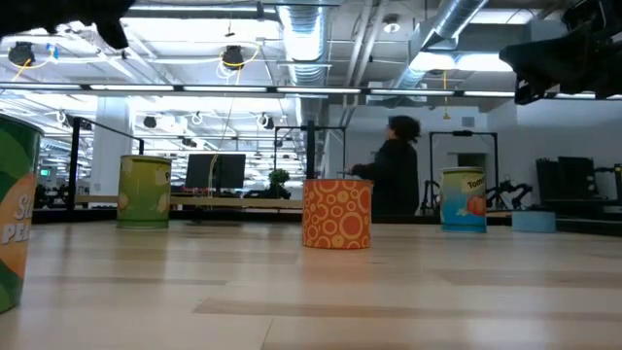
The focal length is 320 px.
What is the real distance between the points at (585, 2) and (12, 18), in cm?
66.8
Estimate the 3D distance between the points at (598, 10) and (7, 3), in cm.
66.7
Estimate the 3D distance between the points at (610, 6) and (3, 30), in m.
0.704
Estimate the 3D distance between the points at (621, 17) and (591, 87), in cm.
7.6
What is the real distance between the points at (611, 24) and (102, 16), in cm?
61.1
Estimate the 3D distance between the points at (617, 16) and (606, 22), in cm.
1.2
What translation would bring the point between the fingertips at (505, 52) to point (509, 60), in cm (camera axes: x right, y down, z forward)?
0.8, 0.8, 0.5
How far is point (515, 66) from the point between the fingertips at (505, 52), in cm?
2.2
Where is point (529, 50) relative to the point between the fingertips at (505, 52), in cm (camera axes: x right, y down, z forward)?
1.7, 0.3, -1.4
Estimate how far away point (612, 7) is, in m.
0.348
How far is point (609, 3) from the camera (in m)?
0.351
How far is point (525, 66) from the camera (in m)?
0.377
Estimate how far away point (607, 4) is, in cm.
35.1
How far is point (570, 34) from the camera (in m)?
0.344
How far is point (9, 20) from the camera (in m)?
0.369
